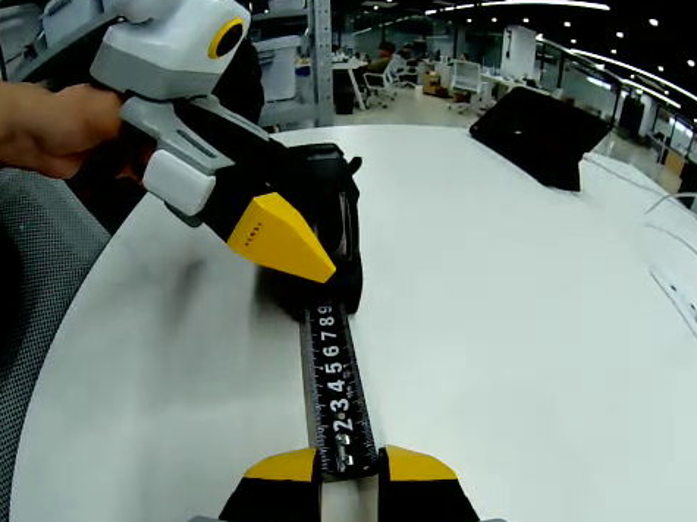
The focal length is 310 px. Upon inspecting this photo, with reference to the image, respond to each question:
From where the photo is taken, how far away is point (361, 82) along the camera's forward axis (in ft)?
12.086

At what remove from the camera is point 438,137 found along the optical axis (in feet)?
1.613

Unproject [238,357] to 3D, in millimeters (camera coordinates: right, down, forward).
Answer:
(-63, 53, 162)

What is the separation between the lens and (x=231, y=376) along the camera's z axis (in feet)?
0.500

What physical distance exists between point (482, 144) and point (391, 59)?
4.025 m

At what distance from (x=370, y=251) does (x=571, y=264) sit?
0.181 metres

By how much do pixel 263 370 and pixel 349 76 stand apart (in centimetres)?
391.6

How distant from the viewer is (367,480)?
0.356 ft

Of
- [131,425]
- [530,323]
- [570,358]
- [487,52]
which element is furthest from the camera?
[487,52]

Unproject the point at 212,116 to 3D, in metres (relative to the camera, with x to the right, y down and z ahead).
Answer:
(-0.082, -0.090, 0.163)

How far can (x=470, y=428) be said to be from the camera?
0.127 metres

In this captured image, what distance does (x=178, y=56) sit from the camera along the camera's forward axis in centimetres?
11.0

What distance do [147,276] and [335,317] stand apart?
175 mm

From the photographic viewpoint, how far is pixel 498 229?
26.3cm

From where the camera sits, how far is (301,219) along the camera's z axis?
0.149 m

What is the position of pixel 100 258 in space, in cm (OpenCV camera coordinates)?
(-25.9, -1.1, 25.1)

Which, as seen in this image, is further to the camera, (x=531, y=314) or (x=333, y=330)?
(x=531, y=314)

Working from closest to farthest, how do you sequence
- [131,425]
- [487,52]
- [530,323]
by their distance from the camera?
[131,425], [530,323], [487,52]

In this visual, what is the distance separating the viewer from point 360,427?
0.360 feet

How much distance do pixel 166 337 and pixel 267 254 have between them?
3.98 inches

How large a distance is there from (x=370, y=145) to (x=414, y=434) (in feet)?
1.327

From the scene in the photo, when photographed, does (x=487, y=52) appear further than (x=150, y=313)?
Yes

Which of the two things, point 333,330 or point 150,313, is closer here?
point 333,330
